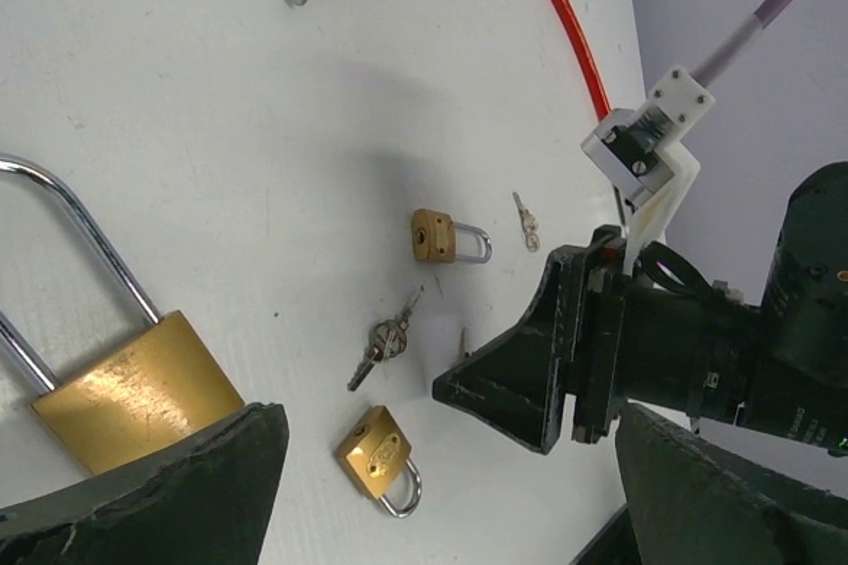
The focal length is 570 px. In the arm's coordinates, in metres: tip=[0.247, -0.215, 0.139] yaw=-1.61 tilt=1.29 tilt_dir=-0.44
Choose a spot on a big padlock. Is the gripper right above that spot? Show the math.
Big padlock: pixel (159, 390)
Where the gripper would land: (201, 430)
Offset right in the picture ≈ -0.025 m
Offset up in the picture ≈ 0.011 m
Picture right, in the arm's axes = (cos(yaw), sin(yaw)) = (cos(-1.61), sin(-1.61)) = (-0.039, -0.999)
Picture up, in the arm's axes = (-sin(yaw), cos(yaw)) = (0.999, -0.039)
Move = offset right * picture right + offset up * picture up = -0.025 * (-0.039, -0.999) + 0.011 * (0.999, -0.039) = (0.012, 0.025) m
Target = tip + move = (0.247, -0.215) + (0.012, 0.025) = (0.259, -0.190) m
Distance to move = sqrt(0.012^2 + 0.025^2) = 0.028 m
Lined up (within 0.02 m)? 0.028 >= 0.02, so no
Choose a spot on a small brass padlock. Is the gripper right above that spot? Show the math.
Small brass padlock: pixel (375, 449)
Where the gripper would land: (201, 430)
Offset right in the picture ≈ 0.084 m
Offset up in the picture ≈ -0.006 m
Picture right, in the arm's axes = (cos(yaw), sin(yaw)) = (cos(-1.61), sin(-1.61)) = (-0.039, -0.999)
Picture up, in the arm's axes = (-sin(yaw), cos(yaw)) = (0.999, -0.039)
Move = offset right * picture right + offset up * picture up = 0.084 * (-0.039, -0.999) + (-0.006) * (0.999, -0.039) = (-0.009, -0.084) m
Target = tip + move = (0.247, -0.215) + (-0.009, -0.084) = (0.238, -0.299) m
Distance to move = sqrt((-0.009)^2 + (-0.084)^2) = 0.084 m
Lined up (within 0.02 m)? 0.084 >= 0.02, so no
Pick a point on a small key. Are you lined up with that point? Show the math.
Small key: pixel (387, 336)
Where the gripper would land: (201, 430)
Offset right in the picture ≈ 0.096 m
Offset up in the picture ≈ 0.055 m
Picture right, in the arm's axes = (cos(yaw), sin(yaw)) = (cos(-1.61), sin(-1.61)) = (-0.039, -0.999)
Picture up, in the arm's axes = (-sin(yaw), cos(yaw)) = (0.999, -0.039)
Move = offset right * picture right + offset up * picture up = 0.096 * (-0.039, -0.999) + 0.055 * (0.999, -0.039) = (0.051, -0.098) m
Target = tip + move = (0.247, -0.215) + (0.051, -0.098) = (0.298, -0.313) m
Distance to move = sqrt(0.051^2 + (-0.098)^2) = 0.110 m
Lined up (within 0.02 m)? 0.110 >= 0.02, so no
